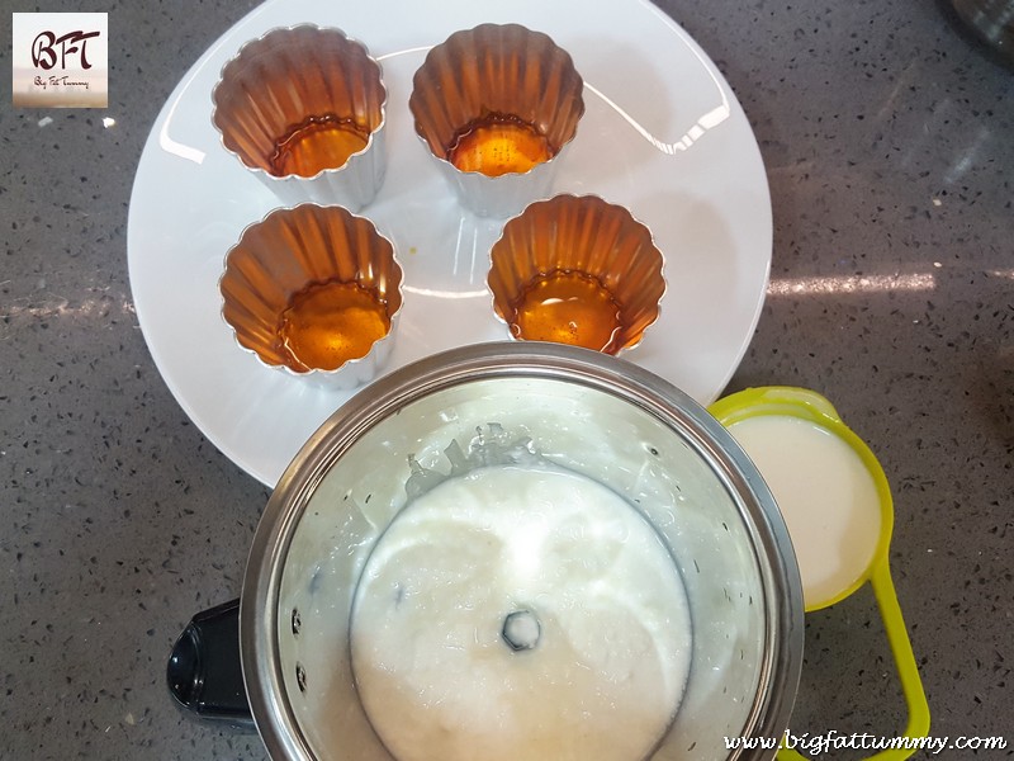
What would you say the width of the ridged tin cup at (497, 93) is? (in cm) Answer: 7.7
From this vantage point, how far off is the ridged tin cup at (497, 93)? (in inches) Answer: 20.5
